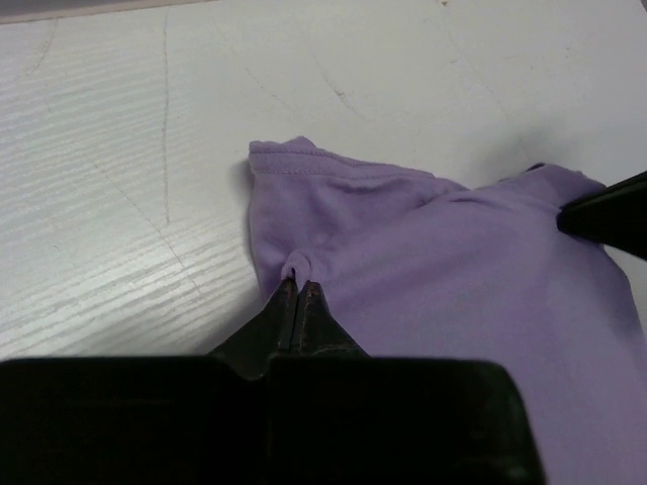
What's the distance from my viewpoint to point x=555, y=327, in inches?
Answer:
About 8.1 inches
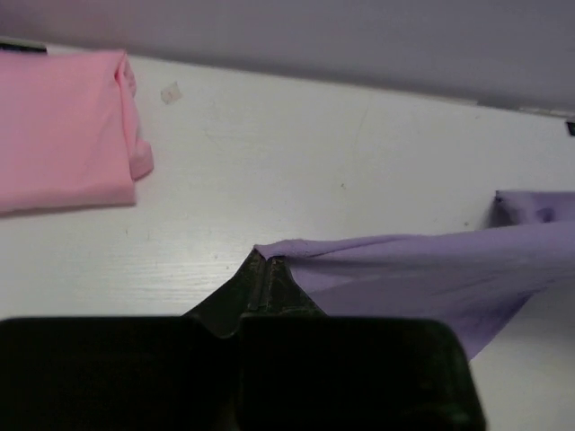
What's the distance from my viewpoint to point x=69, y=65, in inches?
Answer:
About 15.7 inches
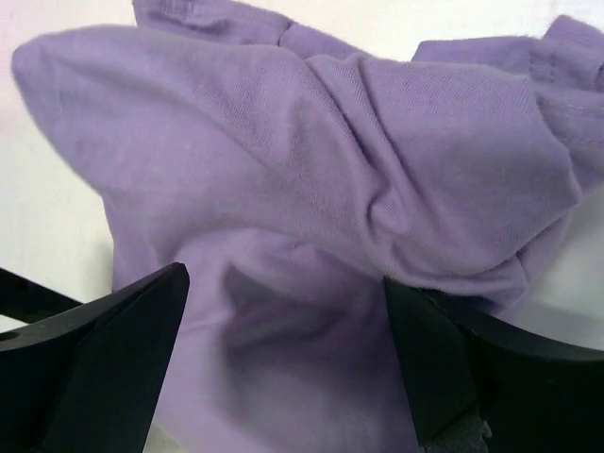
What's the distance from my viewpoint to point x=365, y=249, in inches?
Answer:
About 4.7 inches
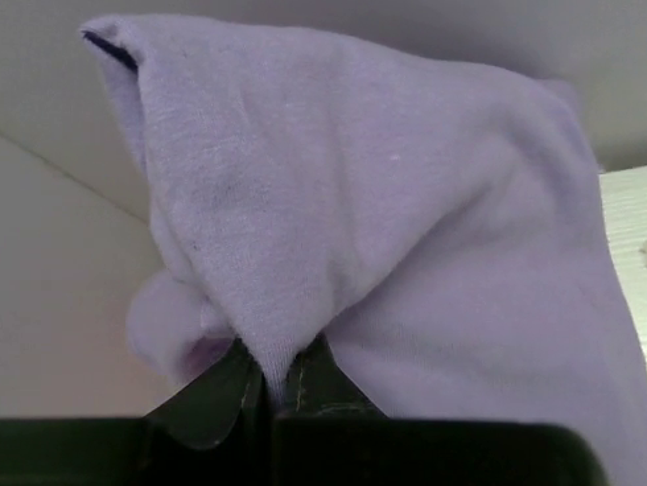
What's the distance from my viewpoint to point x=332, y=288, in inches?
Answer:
About 5.0 inches
